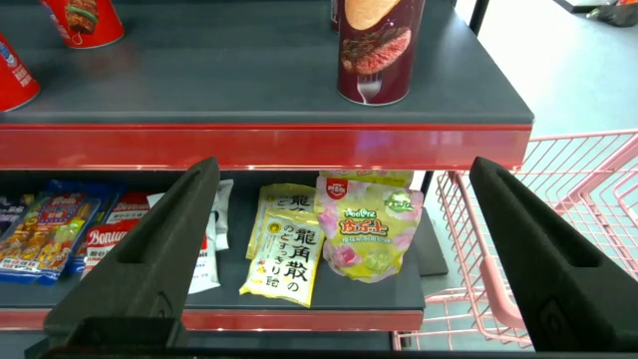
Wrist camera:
What's the camera depth reading for the surface at (447, 265), in mm? No need to be exact.
1223 millimetres

Is the surface at (568, 48) nearer than 1000 millimetres to the camera or not? True or false?
false

Which one is closer up, the surface at (224, 145) or the pink cart @ (499, 293)?
the surface at (224, 145)

depth from camera for the surface at (69, 93)
Report lengths in mm. No need to be exact.
303 millimetres

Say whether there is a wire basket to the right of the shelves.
Yes, there is a wire basket to the right of the shelves.

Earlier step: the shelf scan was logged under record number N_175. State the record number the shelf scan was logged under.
N_175

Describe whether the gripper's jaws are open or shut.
The gripper's jaws are open.

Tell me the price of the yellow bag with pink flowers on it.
Can't tell from the photo

